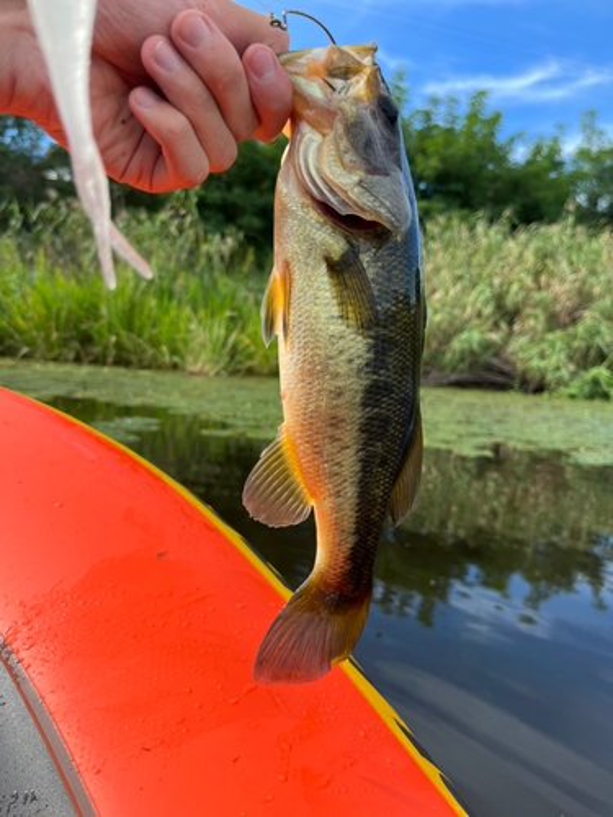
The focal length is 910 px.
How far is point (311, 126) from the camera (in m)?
0.438
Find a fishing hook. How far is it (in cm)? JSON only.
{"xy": [301, 13], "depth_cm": 43.1}
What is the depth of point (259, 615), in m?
0.505
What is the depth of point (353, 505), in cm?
44.3
